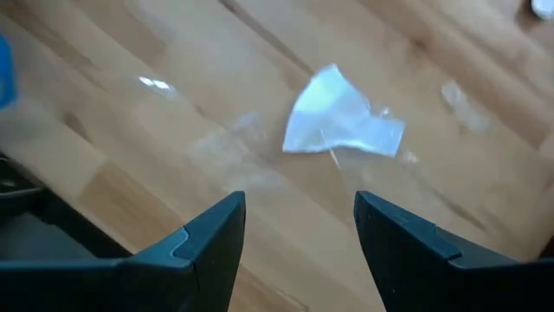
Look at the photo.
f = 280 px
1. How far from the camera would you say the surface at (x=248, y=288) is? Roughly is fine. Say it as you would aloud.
Two hundred fifty-five millimetres.
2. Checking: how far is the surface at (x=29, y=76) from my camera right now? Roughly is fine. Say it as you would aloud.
Two hundred fifty-one millimetres.
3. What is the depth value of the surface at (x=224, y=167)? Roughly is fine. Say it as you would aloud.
Two hundred fifty-eight millimetres.
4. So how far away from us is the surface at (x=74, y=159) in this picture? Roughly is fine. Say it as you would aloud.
Two hundred fifty millimetres.
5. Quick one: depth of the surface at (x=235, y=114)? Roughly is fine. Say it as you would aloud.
Two hundred sixty-one millimetres.
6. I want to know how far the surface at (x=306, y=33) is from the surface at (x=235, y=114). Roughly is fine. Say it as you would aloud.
One hundred four millimetres.
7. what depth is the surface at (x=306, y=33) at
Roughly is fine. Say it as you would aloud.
Two hundred sixty-eight millimetres.
